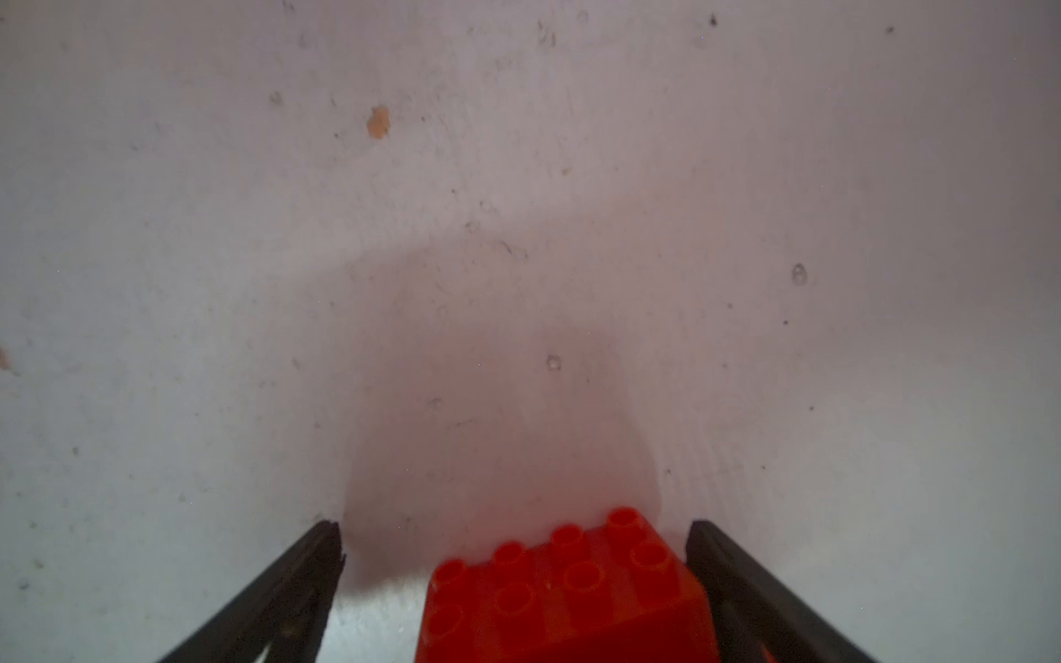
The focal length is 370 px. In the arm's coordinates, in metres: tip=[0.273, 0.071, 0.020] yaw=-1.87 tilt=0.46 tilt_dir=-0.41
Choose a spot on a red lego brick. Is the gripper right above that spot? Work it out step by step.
Red lego brick: pixel (591, 597)
Where the gripper would land: (504, 517)
Error right in the picture: about 0.017 m
Error up in the picture: about -0.001 m
Picture right, in the arm's axes = (cos(yaw), sin(yaw)) = (cos(-1.87), sin(-1.87)) = (-0.295, -0.956)
Picture up, in the arm's axes = (-sin(yaw), cos(yaw)) = (0.956, -0.295)
Move = error right * picture right + error up * picture up = 0.017 * (-0.295, -0.956) + (-0.001) * (0.956, -0.295) = (-0.006, -0.016) m
Target = tip + move = (0.273, 0.071) + (-0.006, -0.016) = (0.267, 0.055) m
Length of the move = sqrt((-0.006)^2 + (-0.016)^2) = 0.017 m
Lined up (within 0.02 m)? 0.017 < 0.02, so yes
